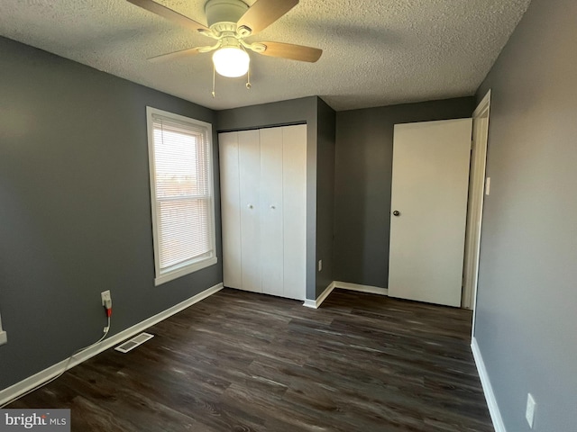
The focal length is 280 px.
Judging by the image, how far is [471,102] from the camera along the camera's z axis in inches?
113

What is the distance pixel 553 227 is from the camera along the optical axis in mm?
1058

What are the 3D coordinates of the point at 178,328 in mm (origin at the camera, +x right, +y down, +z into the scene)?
(-1021, 1047, 2645)

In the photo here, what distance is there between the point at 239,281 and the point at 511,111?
3061 mm

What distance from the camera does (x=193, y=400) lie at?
1.76 metres

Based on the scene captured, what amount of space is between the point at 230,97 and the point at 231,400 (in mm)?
2611

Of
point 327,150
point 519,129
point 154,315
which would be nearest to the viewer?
point 519,129

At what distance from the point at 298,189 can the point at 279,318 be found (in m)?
1.35

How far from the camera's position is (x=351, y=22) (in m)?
1.53

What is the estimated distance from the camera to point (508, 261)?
1.52 m

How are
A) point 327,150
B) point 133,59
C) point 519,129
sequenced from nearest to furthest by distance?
1. point 519,129
2. point 133,59
3. point 327,150

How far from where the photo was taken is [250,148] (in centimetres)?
327

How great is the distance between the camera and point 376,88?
102 inches

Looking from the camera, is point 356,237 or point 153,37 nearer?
point 153,37

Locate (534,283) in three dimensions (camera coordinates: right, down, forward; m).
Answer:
(1.03, 0.28, 1.19)

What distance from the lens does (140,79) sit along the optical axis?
93.1 inches

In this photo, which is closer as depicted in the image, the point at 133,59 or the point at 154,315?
the point at 133,59

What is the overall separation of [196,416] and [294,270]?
5.79 ft

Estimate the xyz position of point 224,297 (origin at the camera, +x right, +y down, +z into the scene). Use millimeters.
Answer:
(-764, 967, 3359)

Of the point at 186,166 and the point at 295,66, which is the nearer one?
the point at 295,66

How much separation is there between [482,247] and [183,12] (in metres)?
2.42

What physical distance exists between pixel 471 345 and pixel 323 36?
2559mm

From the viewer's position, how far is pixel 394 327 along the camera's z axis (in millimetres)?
2645
